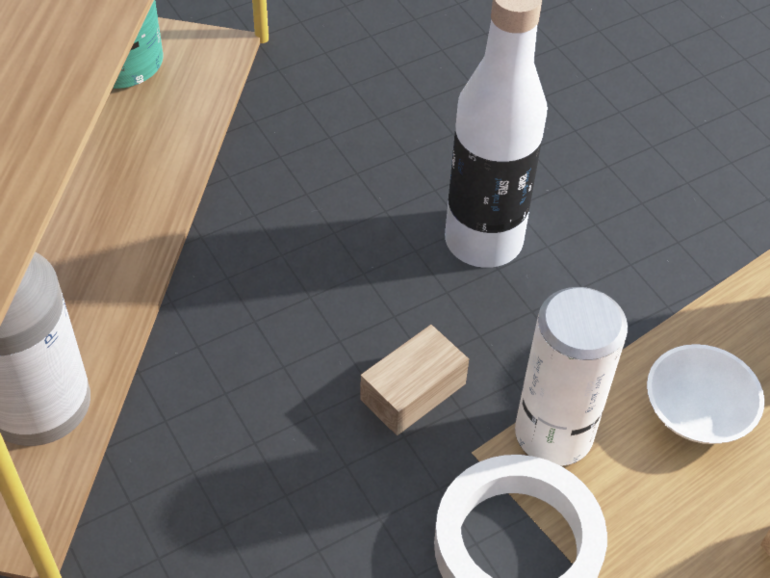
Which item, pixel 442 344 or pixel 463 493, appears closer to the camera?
pixel 463 493

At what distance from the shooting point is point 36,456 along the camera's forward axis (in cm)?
82.0

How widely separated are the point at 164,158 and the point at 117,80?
0.279ft

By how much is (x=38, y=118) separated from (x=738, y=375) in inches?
19.28

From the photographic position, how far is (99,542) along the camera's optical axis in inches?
31.12

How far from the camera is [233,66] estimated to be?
1048 mm

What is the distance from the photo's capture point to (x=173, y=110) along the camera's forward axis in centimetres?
101.5

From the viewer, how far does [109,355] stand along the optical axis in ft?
2.85

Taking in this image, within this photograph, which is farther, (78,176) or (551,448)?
(78,176)

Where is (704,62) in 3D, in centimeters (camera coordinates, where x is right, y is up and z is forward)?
(27.5, 19.5, 107.6)

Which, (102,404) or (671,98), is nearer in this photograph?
(102,404)

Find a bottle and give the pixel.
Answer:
(497,142)

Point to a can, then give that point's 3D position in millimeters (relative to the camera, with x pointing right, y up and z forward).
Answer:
(569, 374), at (109, -50, 742)

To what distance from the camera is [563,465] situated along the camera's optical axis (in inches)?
32.57

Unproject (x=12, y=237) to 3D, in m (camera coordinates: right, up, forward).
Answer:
(-0.193, 0.027, 0.646)

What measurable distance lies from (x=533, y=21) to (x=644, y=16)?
0.38 metres

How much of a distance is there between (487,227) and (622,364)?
136mm

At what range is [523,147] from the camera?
0.84 m

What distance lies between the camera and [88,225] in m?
0.94
